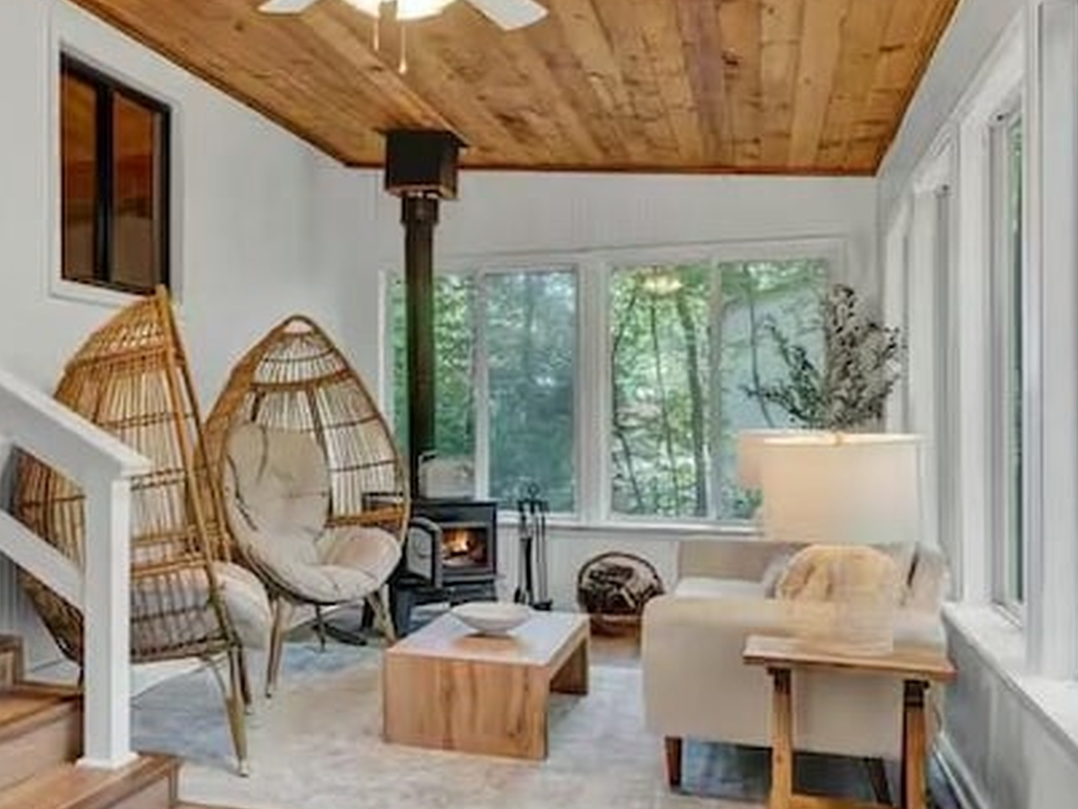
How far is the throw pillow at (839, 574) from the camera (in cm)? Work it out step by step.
Edges: (775, 579), (905, 582)
Real span ≈ 35.2 cm
Span in the image = sqrt((905 - 775)^2 + (582 - 579)^2) = 130 px
Focal length ≈ 1120 px
Distance from the camera = focal length * real span / span in the image = 1120 * 35.2 / 130 = 303.3 cm
